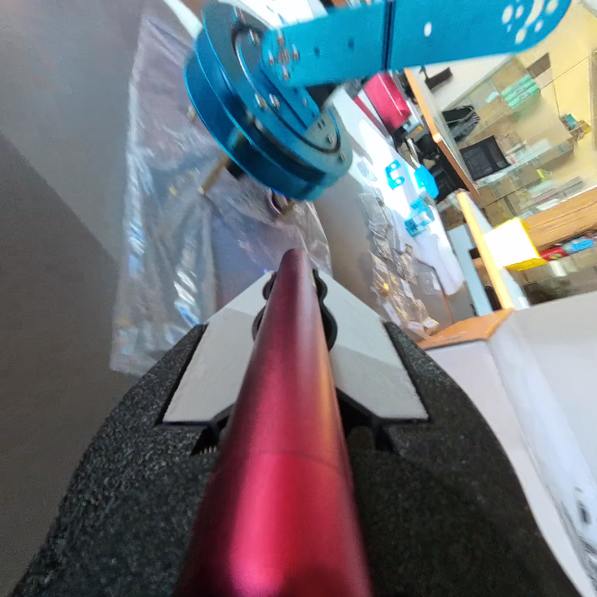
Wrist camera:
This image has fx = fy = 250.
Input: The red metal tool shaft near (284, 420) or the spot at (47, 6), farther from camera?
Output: the spot at (47, 6)
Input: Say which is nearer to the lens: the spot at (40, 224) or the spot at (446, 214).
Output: the spot at (40, 224)
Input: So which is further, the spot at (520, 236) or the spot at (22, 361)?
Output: the spot at (520, 236)
